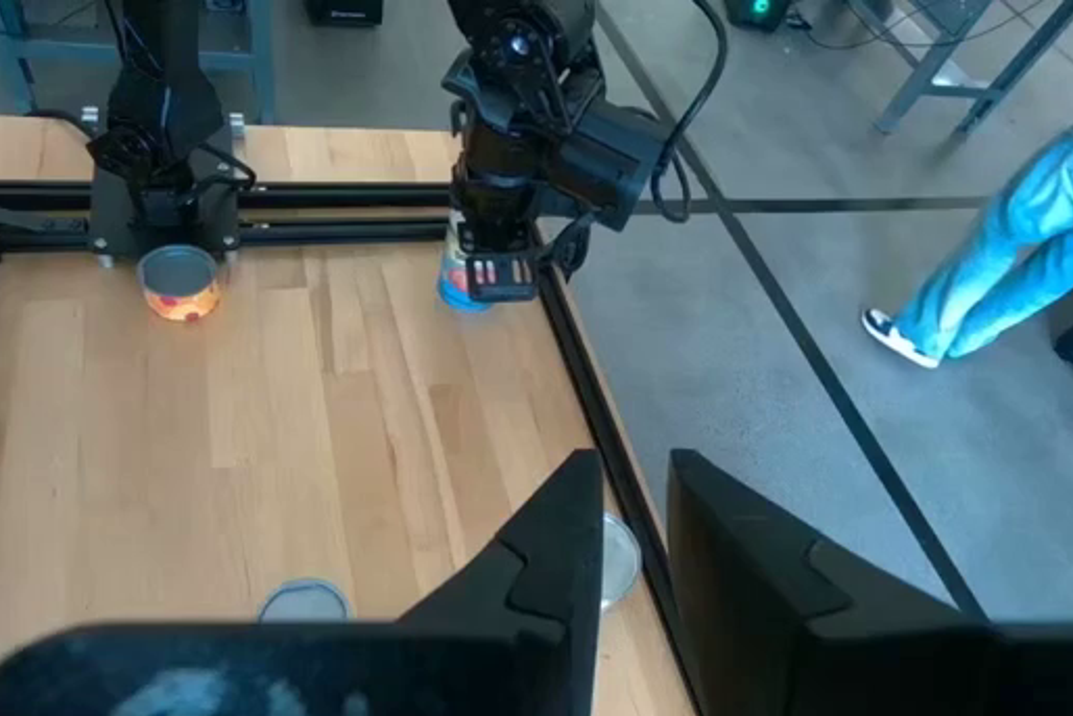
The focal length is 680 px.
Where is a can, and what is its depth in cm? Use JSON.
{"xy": [178, 270], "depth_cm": 61.8}
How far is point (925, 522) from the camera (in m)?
1.851
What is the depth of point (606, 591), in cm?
48.5
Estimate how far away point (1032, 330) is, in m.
2.527
